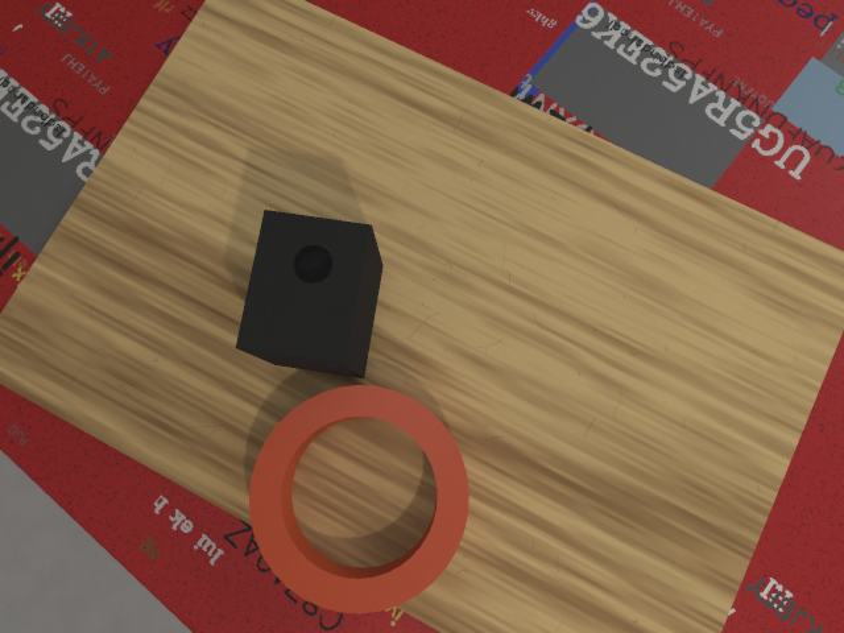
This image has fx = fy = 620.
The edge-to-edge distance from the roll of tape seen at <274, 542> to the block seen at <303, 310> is 0.5 cm.
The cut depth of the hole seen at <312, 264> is 1.0 cm.
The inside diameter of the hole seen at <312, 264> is 1.8 cm.
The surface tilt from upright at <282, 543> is 89 deg.
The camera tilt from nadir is 11 deg.
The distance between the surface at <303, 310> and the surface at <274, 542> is 11.6 cm.
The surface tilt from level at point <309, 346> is 0 deg.
